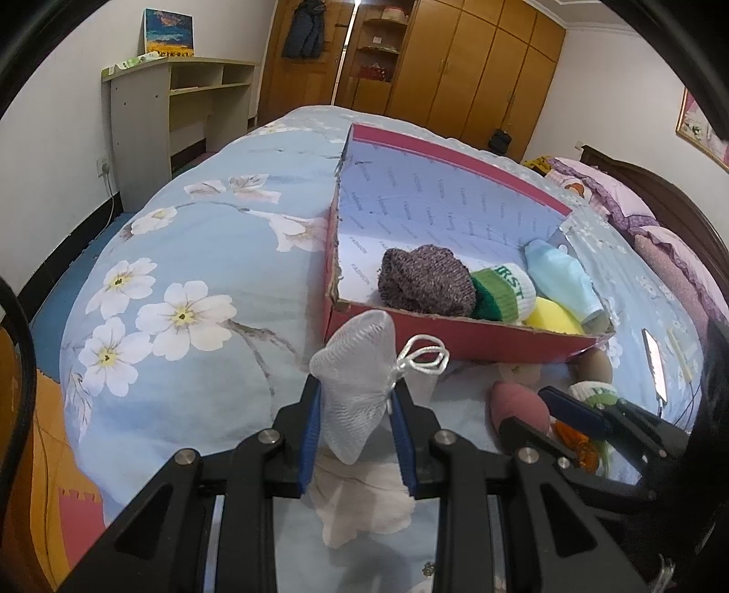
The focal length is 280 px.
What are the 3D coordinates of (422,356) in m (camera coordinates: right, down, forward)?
(0.032, 0.020, 0.125)

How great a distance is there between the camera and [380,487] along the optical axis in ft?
0.416

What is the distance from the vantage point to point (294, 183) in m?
0.289

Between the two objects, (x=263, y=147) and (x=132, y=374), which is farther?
(x=263, y=147)

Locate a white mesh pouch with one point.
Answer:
(356,388)

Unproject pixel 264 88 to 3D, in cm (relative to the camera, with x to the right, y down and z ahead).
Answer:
(-103.1, -258.9, 236.1)

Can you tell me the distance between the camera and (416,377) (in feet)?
0.389

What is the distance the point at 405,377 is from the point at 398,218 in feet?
0.688

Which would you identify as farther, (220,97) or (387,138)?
(220,97)

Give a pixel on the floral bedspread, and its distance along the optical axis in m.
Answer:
(205, 256), 0.192 m

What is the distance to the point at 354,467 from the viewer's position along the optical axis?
131 mm

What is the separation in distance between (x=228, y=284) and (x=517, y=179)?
0.291 m

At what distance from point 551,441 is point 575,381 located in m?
0.147

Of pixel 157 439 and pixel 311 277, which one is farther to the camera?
pixel 311 277

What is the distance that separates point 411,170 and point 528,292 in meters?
0.154

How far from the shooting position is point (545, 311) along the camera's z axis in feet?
0.690

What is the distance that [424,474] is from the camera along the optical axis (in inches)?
2.61

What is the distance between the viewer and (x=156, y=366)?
0.438ft

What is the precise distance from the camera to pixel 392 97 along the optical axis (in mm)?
2134
